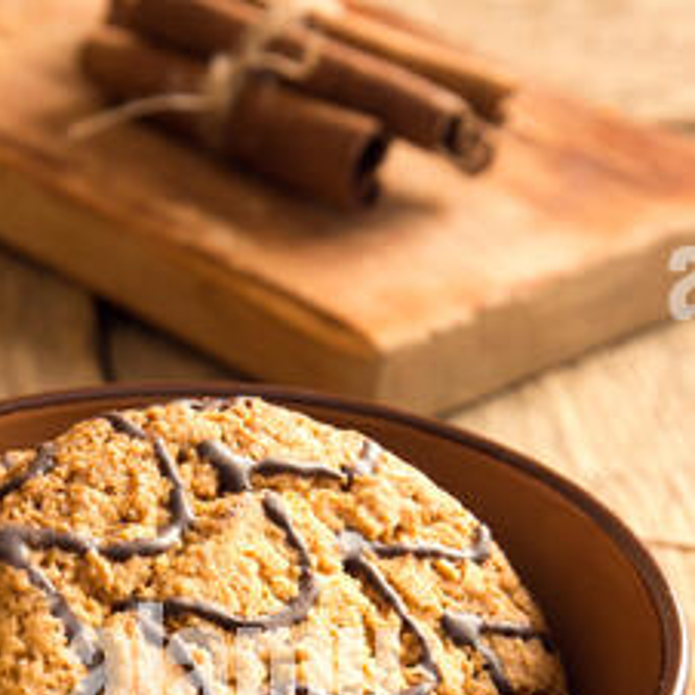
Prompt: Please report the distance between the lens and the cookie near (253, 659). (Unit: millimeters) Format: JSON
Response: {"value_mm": 396}

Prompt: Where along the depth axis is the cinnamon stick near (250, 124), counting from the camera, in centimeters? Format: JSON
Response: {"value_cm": 63.3}

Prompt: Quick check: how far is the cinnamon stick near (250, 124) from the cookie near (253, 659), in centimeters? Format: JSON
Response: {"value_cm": 26.3}

